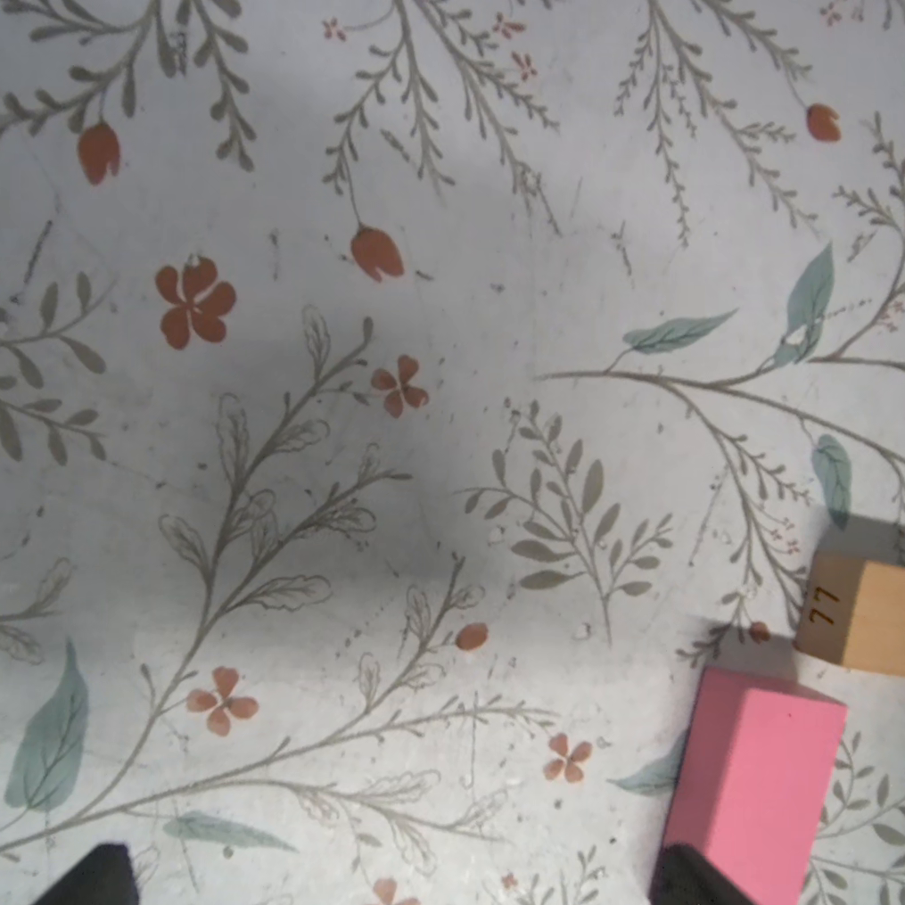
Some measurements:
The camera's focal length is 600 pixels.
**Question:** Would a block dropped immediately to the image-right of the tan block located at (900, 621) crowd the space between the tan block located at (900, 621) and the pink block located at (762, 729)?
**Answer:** no

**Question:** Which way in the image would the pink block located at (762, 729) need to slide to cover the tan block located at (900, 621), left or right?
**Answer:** right

